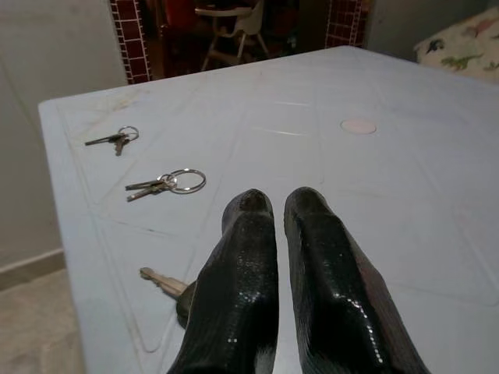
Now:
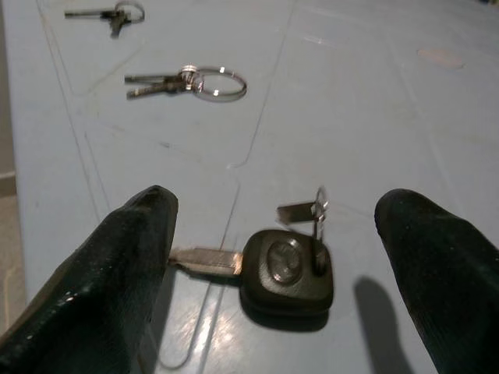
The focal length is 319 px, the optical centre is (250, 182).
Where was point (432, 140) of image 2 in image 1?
[333, 198]
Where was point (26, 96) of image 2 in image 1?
[66, 209]
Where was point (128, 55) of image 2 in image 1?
[127, 168]
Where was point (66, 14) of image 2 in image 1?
[86, 143]
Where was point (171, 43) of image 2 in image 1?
[156, 153]
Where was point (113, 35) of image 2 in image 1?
[117, 153]
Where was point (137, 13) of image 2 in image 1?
[133, 133]
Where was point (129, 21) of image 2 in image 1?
[128, 140]
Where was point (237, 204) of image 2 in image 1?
[192, 262]
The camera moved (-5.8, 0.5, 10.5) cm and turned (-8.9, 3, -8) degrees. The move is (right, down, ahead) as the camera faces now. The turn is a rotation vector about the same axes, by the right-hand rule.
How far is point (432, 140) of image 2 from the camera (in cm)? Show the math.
In image 1: (333, 198)
Lens distortion: small
Without the rotation = (333, 198) rotated by (8.9, -3, 8) degrees = (316, 159)
Disparity in x = 316 - 432 = -116 px
Pixels from centre = 316 - 250 = 66 px
Depth = (focal length · move right - pixels from centre · move ahead) / disparity = (319 · (-5.8) - 66 · 10.5) / (-116) = (-1850.2 - 693) / (-116) = -2543.2 / (-116) = 21.9 cm
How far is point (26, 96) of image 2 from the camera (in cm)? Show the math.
In image 1: (66, 209)
Lens distortion: small
Without the rotation = (66, 209) rotated by (8.9, -3, 8) degrees = (43, 131)
Disparity in y = 131 - 96 = 35 px
Pixels from centre = 131 - 182 = -51 px
Depth = (focal length · move down - pixels from centre · move ahead) / disparity = (319 · 0.5 - (-51) · 10.5) / 35 = (159.5 - (-535.5)) / 35 = 695 / 35 = 19.9 cm
